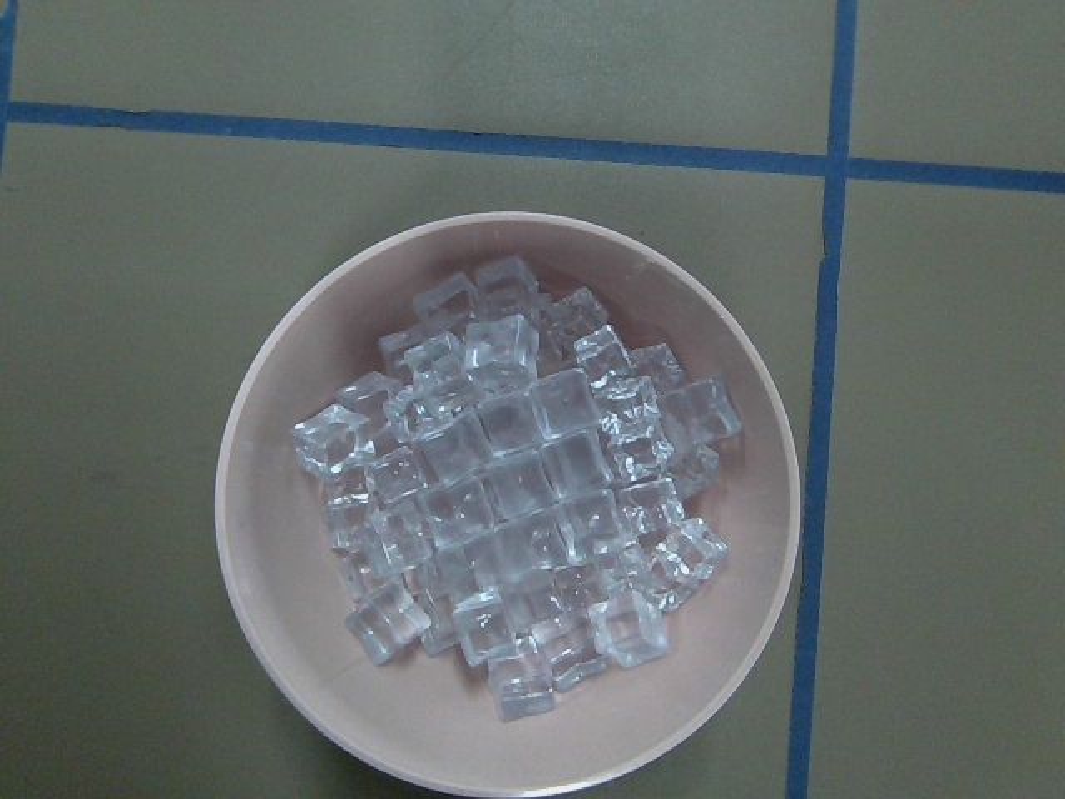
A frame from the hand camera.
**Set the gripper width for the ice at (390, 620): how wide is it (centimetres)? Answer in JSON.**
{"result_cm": 2.7}

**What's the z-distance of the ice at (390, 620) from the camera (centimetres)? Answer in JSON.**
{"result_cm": 31.5}

